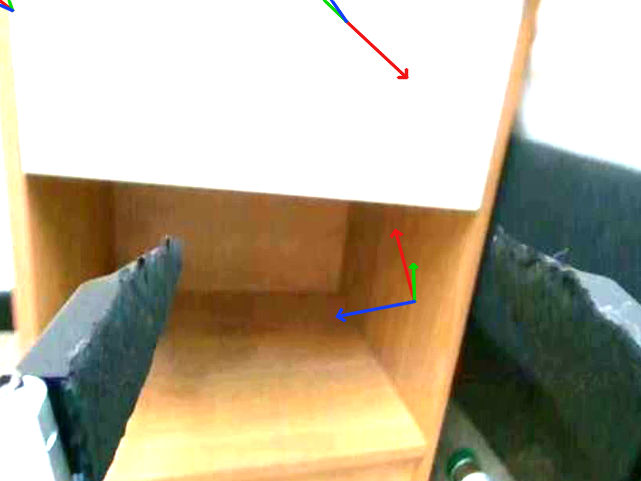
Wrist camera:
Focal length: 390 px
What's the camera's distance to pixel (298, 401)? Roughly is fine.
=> 48 cm
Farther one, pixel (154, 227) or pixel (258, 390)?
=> pixel (154, 227)
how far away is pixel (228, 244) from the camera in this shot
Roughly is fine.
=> 64 cm
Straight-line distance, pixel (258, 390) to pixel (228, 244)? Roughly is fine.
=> 22 cm
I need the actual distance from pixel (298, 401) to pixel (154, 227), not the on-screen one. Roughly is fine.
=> 31 cm
